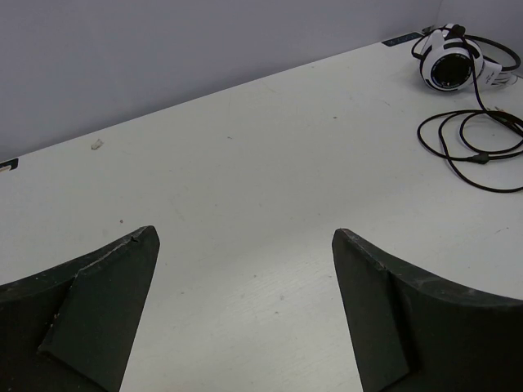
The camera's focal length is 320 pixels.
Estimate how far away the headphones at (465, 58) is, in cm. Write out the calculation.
Real size ≈ 11.6 cm
Edge pixels: (462, 26), (469, 84)
Apparent size = √((469 − 462)² + (84 − 26)²) = 58 px
Depth = focal length × real size ÷ apparent size = 320 × 11.6 ÷ 58 = 64.0 cm
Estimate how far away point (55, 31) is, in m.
0.531
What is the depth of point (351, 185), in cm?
49.5
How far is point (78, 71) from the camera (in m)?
0.586
